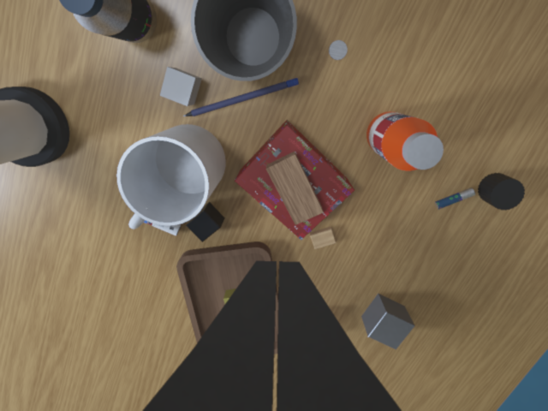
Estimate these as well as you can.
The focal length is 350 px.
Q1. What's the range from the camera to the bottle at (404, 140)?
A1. 12 inches

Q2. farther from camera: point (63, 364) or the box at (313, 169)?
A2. Point (63, 364)

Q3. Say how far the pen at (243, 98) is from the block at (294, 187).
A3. 5 inches

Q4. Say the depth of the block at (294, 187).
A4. 14 inches

